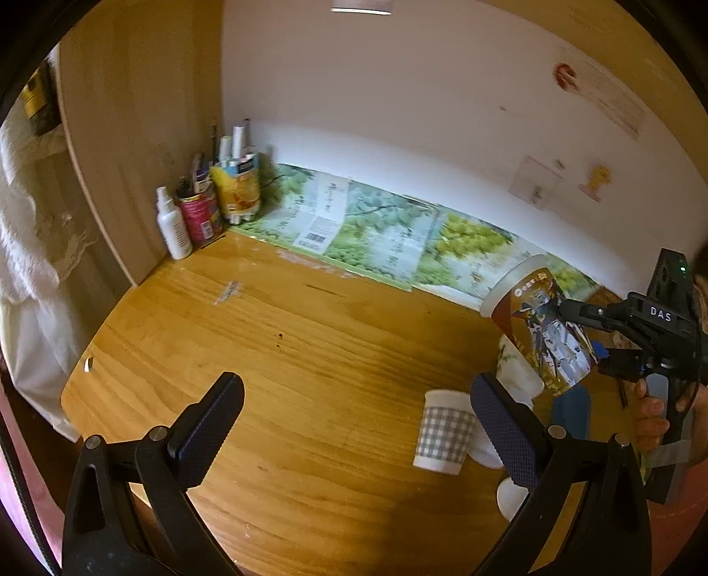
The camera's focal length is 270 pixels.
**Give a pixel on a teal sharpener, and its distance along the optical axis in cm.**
Not found

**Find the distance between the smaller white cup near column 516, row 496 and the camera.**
21.0 centimeters

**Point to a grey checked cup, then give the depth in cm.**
column 443, row 432, 23.8 centimeters

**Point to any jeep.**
No jeep visible

